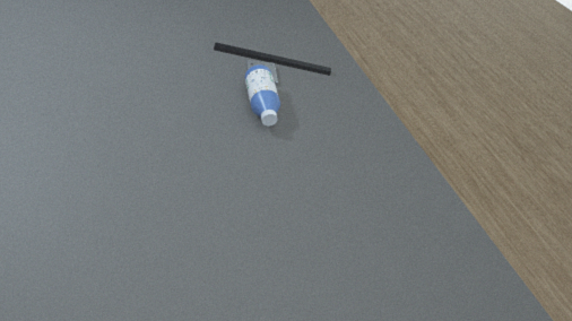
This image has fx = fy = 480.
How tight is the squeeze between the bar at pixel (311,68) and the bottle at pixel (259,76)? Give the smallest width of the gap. 10.4 cm
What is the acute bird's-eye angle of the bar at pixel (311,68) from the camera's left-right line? 2 degrees
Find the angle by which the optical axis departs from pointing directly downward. 48 degrees
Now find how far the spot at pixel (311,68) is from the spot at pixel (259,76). 19.9 cm
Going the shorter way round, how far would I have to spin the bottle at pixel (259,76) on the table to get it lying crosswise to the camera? 79 degrees
